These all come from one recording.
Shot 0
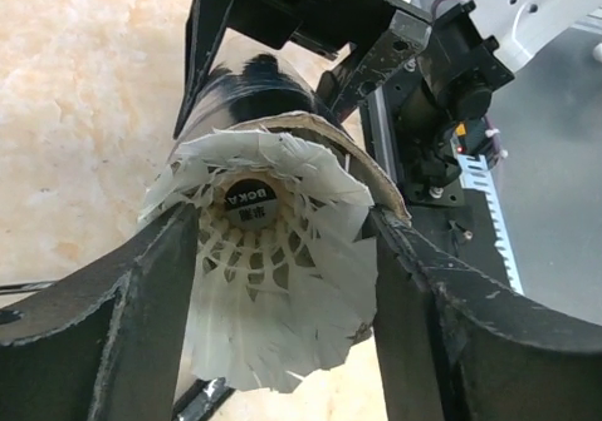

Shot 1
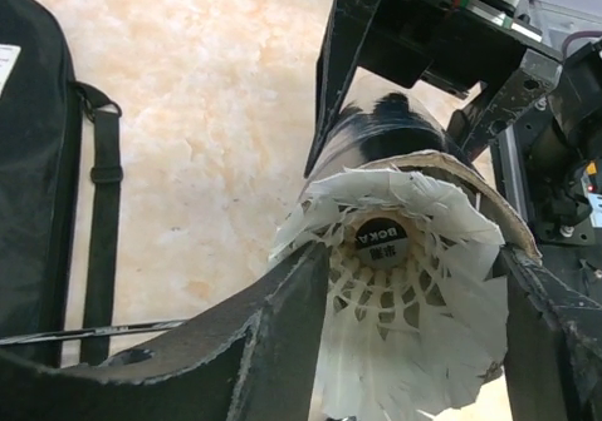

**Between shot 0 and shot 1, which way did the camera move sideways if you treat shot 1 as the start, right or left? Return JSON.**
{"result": "right"}

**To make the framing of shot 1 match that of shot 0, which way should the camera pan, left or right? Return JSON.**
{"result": "right"}

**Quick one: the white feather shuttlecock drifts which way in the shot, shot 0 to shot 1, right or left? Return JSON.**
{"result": "right"}

